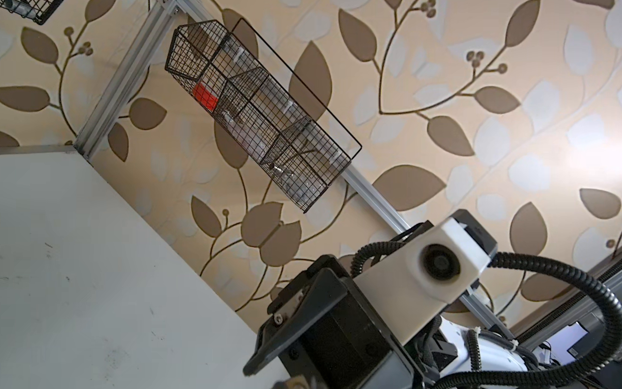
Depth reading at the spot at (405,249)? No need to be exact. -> About 7 inches
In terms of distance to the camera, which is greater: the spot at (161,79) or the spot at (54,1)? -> The spot at (161,79)
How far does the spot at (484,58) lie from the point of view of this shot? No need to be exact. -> About 25 inches
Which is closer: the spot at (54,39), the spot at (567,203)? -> The spot at (54,39)
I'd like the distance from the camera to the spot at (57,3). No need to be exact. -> About 14 inches
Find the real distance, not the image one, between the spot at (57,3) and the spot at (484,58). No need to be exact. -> About 27 inches
